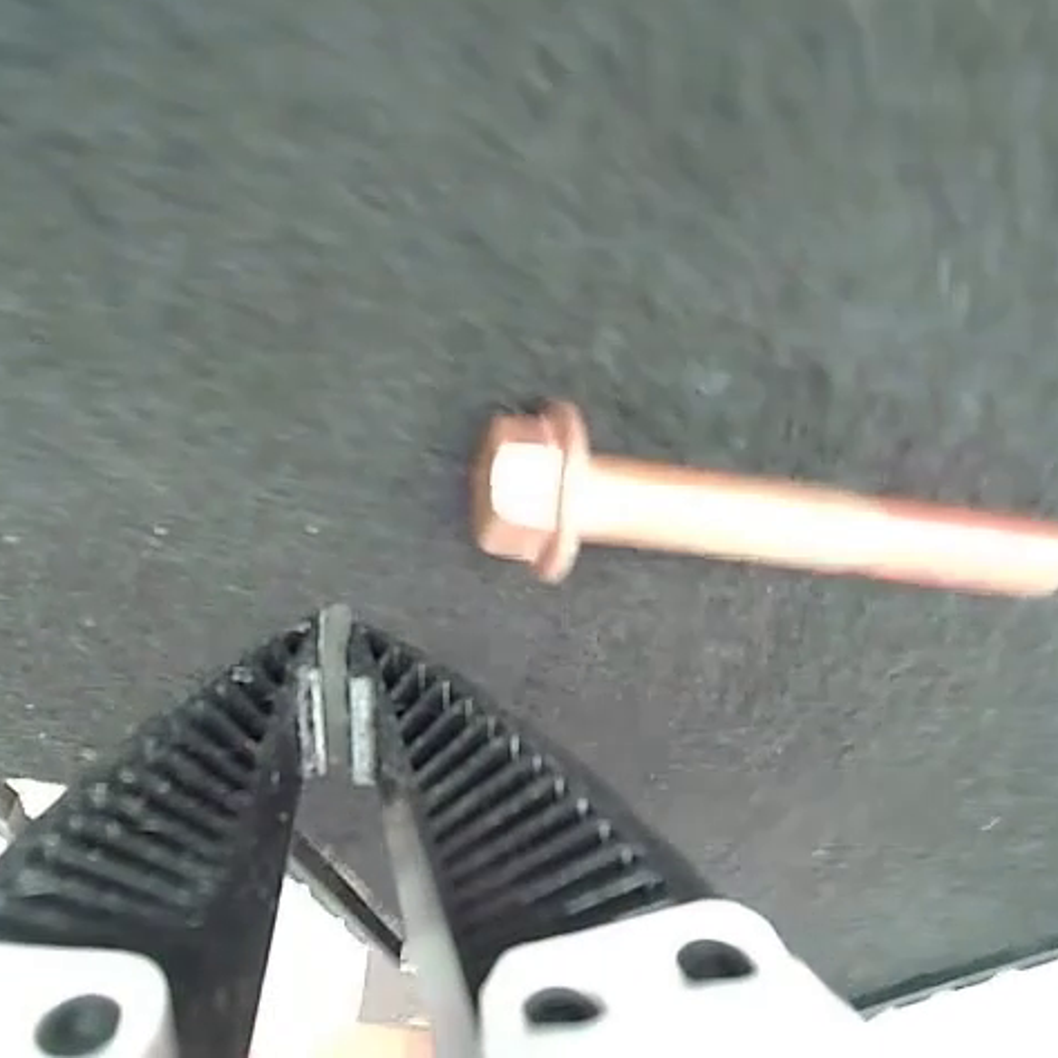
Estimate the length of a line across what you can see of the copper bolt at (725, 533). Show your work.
Physical span ≈ 7.2 cm
Opposite edges: (470, 472), (977, 594)
Apparent span = √((977 - 470)² + (594 - 472)²) = 521 px
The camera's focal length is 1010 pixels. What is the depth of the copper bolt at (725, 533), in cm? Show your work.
Distance from the camera = focal length × physical span / apparent span = 1010 × 7.2 / 521 = 14.0 cm
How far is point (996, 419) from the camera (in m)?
0.12
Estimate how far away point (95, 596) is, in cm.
15.7
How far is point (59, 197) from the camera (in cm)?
12.1
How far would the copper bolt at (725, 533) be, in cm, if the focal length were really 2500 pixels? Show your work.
Distance from the camera = focal length × physical span / apparent span = 2500 × 7.2 / 521 = 34.5 cm
